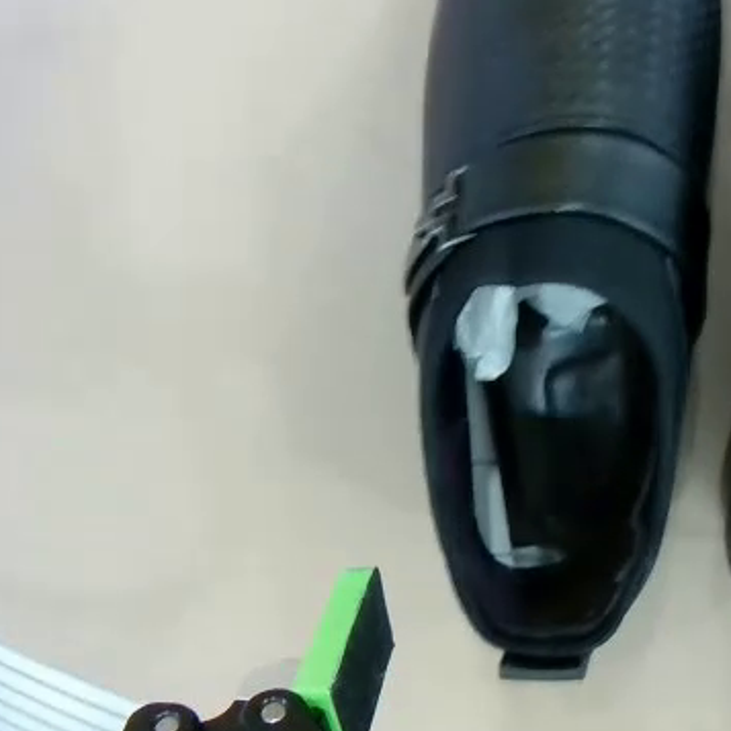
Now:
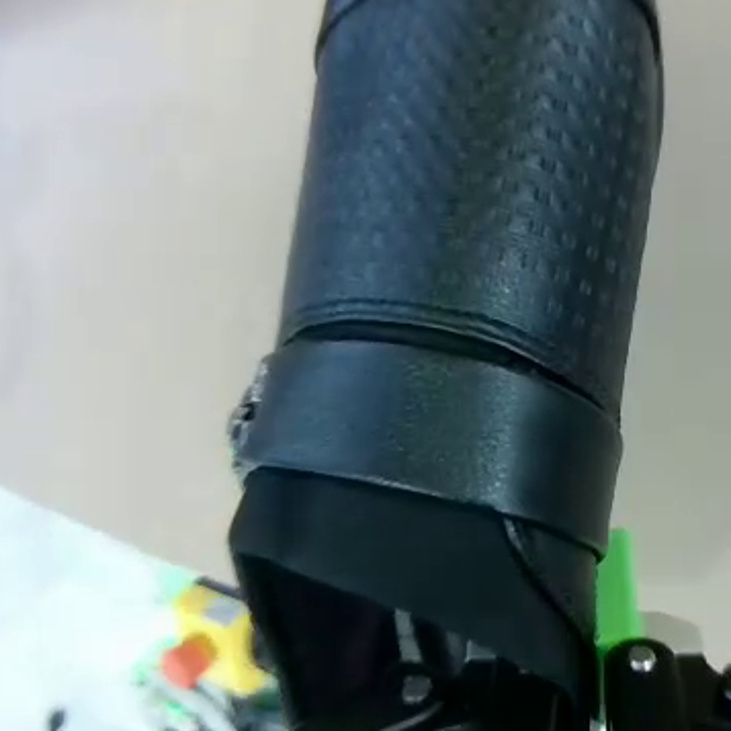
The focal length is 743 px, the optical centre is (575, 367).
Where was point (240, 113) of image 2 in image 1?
out of view
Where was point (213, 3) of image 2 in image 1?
out of view
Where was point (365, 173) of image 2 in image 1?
moved
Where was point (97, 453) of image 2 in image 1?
out of view
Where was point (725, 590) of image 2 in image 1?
[26, 567]
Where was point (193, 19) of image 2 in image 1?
out of view
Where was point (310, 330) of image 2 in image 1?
on the gripper
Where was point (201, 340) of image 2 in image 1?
out of view
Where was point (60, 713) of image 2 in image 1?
out of view
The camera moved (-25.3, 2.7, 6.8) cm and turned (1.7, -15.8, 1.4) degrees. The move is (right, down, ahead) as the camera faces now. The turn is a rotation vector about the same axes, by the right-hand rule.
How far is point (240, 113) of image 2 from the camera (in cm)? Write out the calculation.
Match in image 1: out of view, so can't triangulate
Depth: about 30.5 cm
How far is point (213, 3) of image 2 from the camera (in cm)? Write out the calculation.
Match in image 1: out of view, so can't triangulate
Depth: about 29.5 cm
